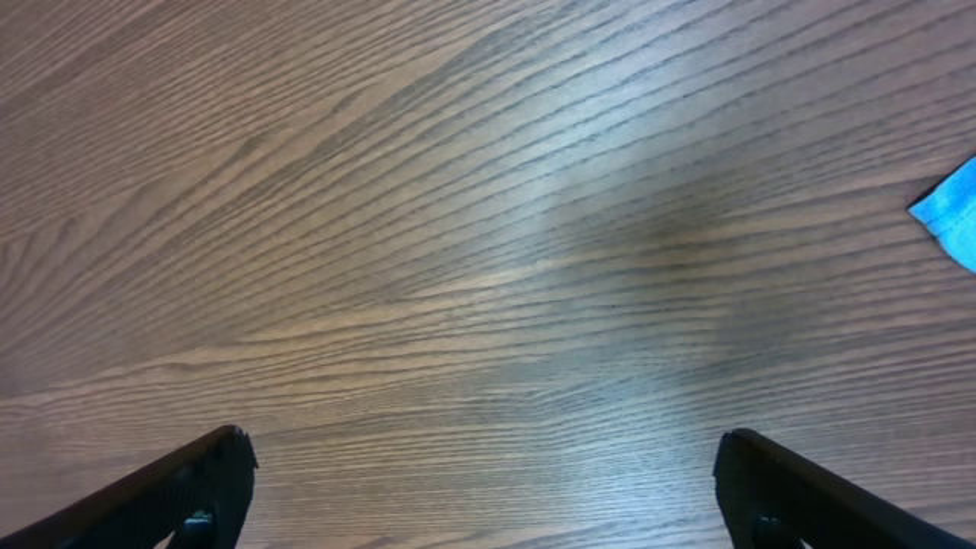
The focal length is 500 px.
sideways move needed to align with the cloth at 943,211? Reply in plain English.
The side offset from the fingertips to the cloth works out to 19.5cm right.
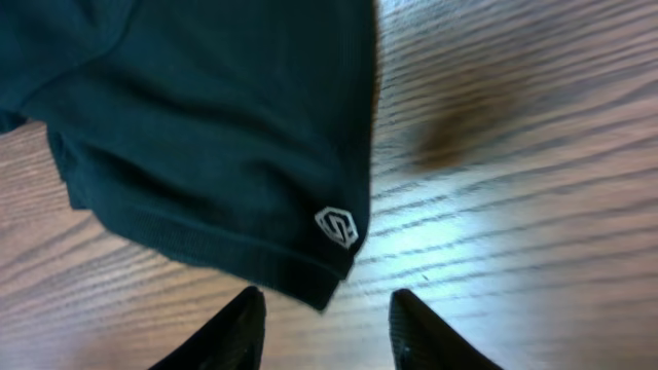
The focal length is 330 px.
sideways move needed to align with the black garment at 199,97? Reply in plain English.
The side offset from the fingertips to the black garment at 199,97 works out to 4.9cm left.
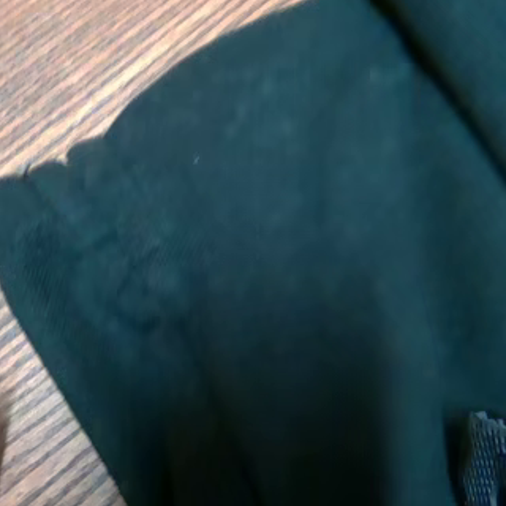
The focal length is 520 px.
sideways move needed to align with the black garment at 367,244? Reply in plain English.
The side offset from the fingertips to the black garment works out to 3.5cm right.
